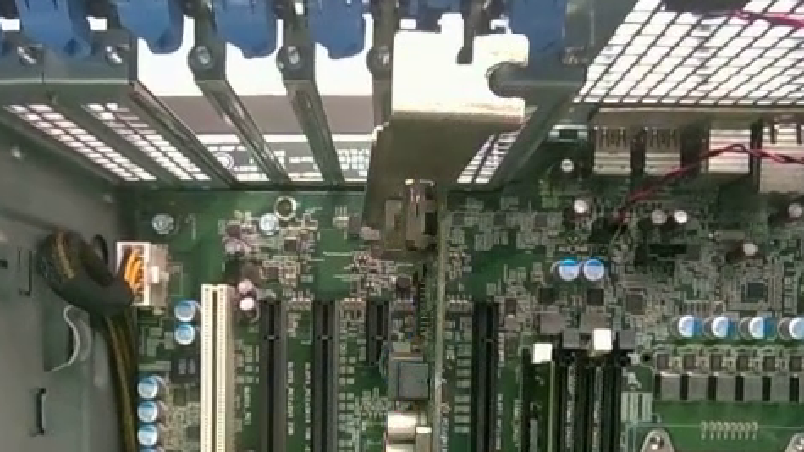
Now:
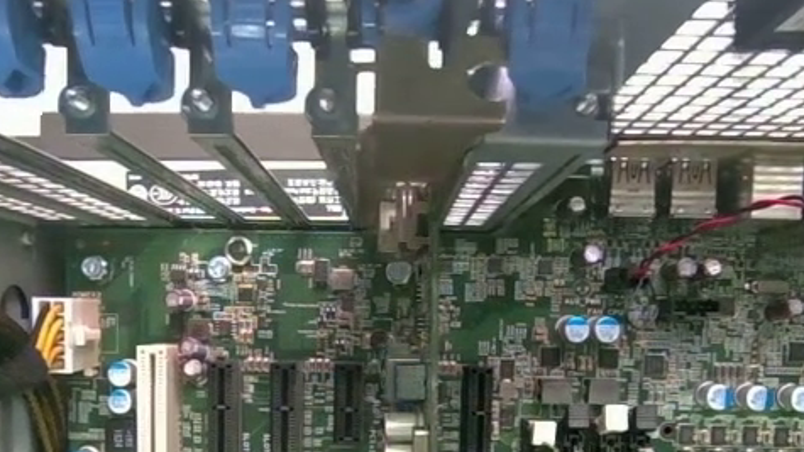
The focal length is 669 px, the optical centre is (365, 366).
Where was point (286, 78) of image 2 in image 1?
[359, 36]
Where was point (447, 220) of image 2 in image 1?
[458, 181]
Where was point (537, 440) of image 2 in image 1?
[537, 359]
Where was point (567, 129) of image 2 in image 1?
[554, 76]
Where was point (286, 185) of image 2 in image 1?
[337, 137]
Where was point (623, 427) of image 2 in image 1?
[608, 348]
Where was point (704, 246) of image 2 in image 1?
[675, 203]
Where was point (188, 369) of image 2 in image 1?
[243, 306]
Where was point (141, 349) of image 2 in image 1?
[205, 288]
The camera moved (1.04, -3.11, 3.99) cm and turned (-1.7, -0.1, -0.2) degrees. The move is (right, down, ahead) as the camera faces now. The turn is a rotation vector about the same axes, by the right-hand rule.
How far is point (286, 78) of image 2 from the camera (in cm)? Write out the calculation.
Match in image 1: (359, 36)
Lens distortion: small
Without the rotation = (359, 36) rotated by (1.7, 0.1, 0.2) degrees = (361, 11)
Disparity in x = 361 − 286 = 75 px
Pixels from centre = 361 − 365 = -4 px
Depth = (focal length × move right − pixels from centre × move ahead) ÷ disparity = (669 × 1.04 − (-4) × 3.99) ÷ 75 = (695.76 − (-15.96)) ÷ 75 = 711.72 ÷ 75 = 9.5 cm
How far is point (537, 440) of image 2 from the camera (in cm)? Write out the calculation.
Match in image 1: (537, 359)
Lens distortion: small
Without the rotation = (537, 359) rotated by (1.7, 0.1, 0.2) degrees = (538, 340)
Disparity in y = 340 − 440 = -100 px
Pixels from centre = 340 − 366 = -26 px
Depth = (focal length × move down − pixels from centre × move ahead) ÷ disparity = (669 × (-3.11) − (-26) × 3.99) ÷ (-100) = (-2080.59 − (-103.74)) ÷ (-100) = -1976.85 ÷ (-100) = 19.8 cm
